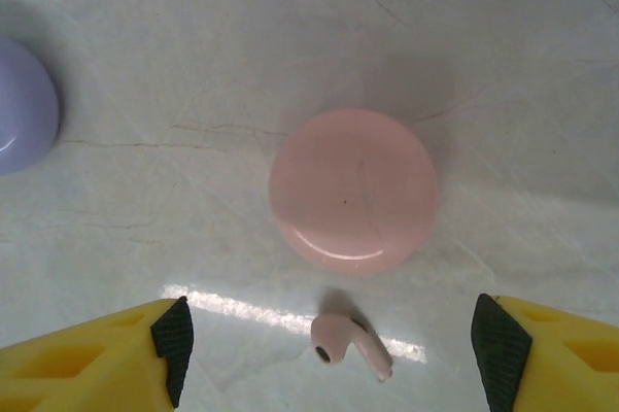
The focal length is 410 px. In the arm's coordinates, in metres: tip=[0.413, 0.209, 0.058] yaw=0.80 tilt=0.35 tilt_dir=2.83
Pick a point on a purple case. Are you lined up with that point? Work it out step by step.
Purple case: at (21, 118)
Where the gripper would land: (344, 273)
Gap right in the picture ≈ -0.108 m
Gap up in the picture ≈ 0.046 m
Picture right, in the arm's axes = (cos(yaw), sin(yaw)) = (cos(0.80), sin(0.80)) = (0.697, 0.717)
Picture up, in the arm's axes = (-sin(yaw), cos(yaw)) = (-0.717, 0.697)
Move = gap right × picture right + gap up × picture up = -0.108 × (0.697, 0.717) + 0.046 × (-0.717, 0.697) = (-0.108, -0.045) m
Target = tip + move = (0.413, 0.209) + (-0.108, -0.045) = (0.305, 0.164) m
Distance to move = √((-0.108)² + (-0.045)²) = 0.117 m
Lined up (within 0.02 m)? 0.117 ≥ 0.02, so no
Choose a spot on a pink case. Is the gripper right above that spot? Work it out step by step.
Pink case: at (353, 189)
Where the gripper would land: (344, 273)
Gap right in the picture ≈ 0.003 m
Gap up in the picture ≈ 0.025 m
Picture right, in the arm's axes = (cos(yaw), sin(yaw)) = (cos(0.80), sin(0.80)) = (0.697, 0.717)
Picture up, in the arm's axes = (-sin(yaw), cos(yaw)) = (-0.717, 0.697)
Move = gap right × picture right + gap up × picture up = 0.003 × (0.697, 0.717) + 0.025 × (-0.717, 0.697) = (-0.016, 0.020) m
Target = tip + move = (0.413, 0.209) + (-0.016, 0.020) = (0.397, 0.229) m
Distance to move = √((-0.016)² + 0.020²) = 0.026 m
Lined up (within 0.02 m)? 0.026 ≥ 0.02, so no
